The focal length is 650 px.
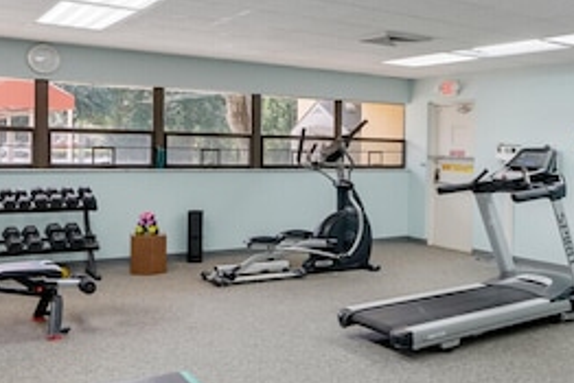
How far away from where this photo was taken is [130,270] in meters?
7.65

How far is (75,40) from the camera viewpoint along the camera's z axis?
7.20 metres

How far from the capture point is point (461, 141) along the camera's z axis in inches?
345

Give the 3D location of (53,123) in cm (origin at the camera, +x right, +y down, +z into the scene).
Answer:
(-245, -75, 769)

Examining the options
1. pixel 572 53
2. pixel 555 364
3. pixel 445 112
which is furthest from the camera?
pixel 445 112

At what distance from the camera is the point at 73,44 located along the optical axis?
753 cm

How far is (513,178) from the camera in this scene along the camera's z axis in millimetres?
5322

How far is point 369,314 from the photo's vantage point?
4.92m

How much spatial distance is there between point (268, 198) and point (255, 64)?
5.66ft

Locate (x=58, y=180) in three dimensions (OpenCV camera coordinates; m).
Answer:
(-2.38, -0.13, 7.64)

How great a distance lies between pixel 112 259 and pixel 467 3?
518 cm

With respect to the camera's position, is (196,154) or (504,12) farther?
(196,154)

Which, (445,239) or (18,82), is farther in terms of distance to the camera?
(445,239)

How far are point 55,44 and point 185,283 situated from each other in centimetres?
291

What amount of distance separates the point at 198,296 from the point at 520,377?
3323mm

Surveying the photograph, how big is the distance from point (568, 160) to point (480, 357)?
3.57 meters

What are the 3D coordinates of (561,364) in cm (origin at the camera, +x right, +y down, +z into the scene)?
(184, 116, 417)

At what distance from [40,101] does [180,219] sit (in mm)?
1985

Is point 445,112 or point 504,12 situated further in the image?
point 445,112

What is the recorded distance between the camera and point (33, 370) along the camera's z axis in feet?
14.5

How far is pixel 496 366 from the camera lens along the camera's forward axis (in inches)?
165

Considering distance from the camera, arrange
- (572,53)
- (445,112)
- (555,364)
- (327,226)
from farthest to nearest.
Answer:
(445,112), (327,226), (572,53), (555,364)

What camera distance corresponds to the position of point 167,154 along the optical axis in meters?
8.23
